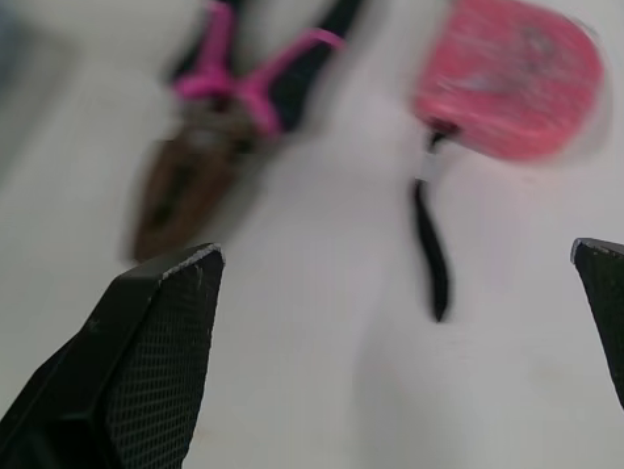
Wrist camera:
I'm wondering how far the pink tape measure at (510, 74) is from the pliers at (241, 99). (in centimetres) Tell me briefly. Around 8.9 centimetres.
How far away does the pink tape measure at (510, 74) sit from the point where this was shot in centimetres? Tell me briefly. About 16.5 centimetres from the camera.
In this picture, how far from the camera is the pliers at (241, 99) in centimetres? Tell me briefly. Roughly 16.7 centimetres.
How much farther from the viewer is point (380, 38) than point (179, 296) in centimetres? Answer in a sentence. It's 10.7 centimetres deeper.
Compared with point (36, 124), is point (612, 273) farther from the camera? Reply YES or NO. NO
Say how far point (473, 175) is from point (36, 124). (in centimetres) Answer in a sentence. That's roughly 15.0 centimetres.
